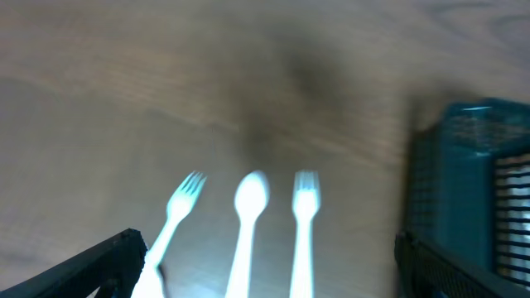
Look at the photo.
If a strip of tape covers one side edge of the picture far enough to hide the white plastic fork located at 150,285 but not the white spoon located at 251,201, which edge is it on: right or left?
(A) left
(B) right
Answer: (A)
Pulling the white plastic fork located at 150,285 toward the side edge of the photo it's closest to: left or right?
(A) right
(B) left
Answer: (B)
